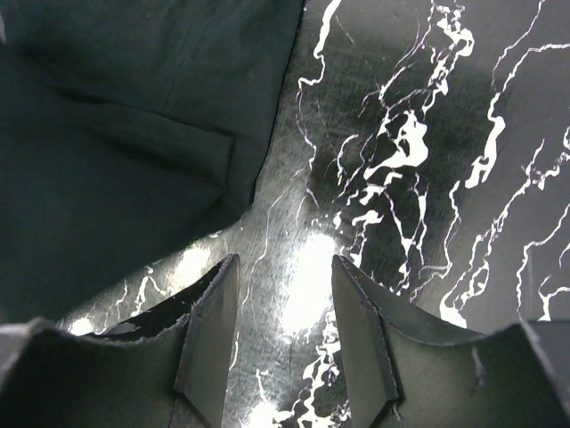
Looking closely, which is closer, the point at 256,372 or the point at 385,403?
the point at 385,403

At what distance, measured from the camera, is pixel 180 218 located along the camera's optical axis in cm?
26.0

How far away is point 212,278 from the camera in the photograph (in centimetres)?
11.5

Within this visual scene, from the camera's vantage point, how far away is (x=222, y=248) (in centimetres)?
30.4

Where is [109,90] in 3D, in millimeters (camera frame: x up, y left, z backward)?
(102, 143, -276)

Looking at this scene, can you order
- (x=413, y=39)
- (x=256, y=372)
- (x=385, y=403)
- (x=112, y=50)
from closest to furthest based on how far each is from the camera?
1. (x=385, y=403)
2. (x=413, y=39)
3. (x=112, y=50)
4. (x=256, y=372)

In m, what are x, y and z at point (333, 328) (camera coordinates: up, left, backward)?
(-0.093, -0.038, -0.293)

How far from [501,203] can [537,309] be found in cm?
8.5

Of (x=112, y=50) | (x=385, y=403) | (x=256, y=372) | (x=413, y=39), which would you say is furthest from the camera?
(x=256, y=372)

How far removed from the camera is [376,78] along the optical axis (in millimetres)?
258

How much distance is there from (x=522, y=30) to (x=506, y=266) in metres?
0.165

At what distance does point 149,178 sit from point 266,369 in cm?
19.3

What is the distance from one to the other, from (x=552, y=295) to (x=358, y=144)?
182 mm

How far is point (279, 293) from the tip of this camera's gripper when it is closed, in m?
0.157

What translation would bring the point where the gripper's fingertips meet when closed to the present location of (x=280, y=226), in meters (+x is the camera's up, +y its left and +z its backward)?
(0.012, 0.005, -0.141)

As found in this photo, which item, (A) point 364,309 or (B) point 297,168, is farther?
(B) point 297,168

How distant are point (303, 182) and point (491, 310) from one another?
0.576 feet

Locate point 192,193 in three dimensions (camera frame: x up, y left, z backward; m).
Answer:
(0.019, 0.075, -0.272)

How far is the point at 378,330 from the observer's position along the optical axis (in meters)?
0.076

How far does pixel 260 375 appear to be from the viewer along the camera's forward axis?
0.315 metres

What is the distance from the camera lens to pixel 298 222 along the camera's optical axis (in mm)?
286

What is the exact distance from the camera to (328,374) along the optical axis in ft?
0.986

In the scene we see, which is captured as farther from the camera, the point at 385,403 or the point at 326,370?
the point at 326,370

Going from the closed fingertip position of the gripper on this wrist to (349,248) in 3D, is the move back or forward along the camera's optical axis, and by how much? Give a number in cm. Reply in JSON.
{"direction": "forward", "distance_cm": 13.2}

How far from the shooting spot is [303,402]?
12.19 inches

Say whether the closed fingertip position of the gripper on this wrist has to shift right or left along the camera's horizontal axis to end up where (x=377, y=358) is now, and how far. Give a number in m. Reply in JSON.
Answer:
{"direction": "right", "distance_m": 0.021}

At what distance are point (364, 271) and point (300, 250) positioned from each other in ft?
0.179
